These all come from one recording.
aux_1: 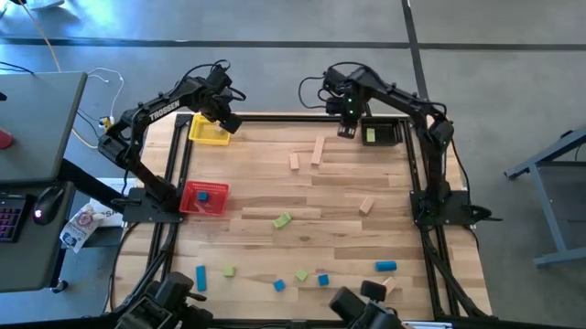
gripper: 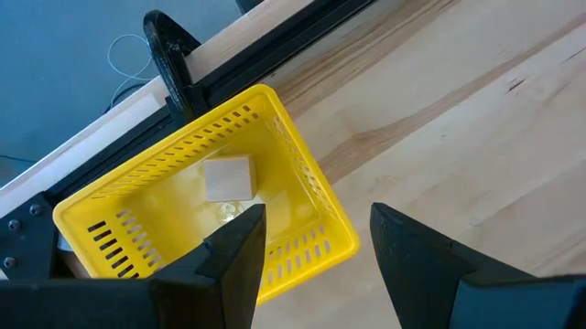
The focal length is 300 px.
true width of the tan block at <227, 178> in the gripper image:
3.1 centimetres
